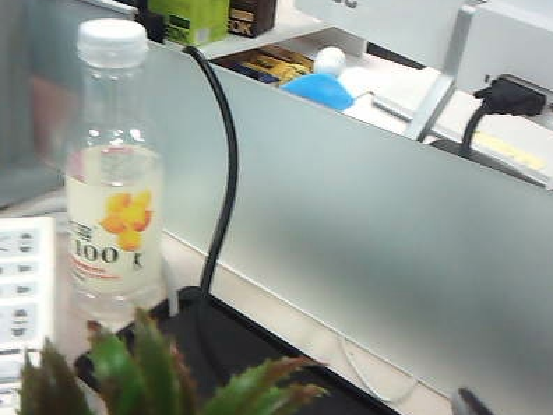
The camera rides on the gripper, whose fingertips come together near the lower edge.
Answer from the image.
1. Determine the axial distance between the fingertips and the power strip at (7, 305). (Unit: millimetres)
217 millimetres
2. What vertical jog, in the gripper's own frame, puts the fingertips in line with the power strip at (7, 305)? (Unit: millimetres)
Down 202 millimetres
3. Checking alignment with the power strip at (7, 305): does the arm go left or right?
Left
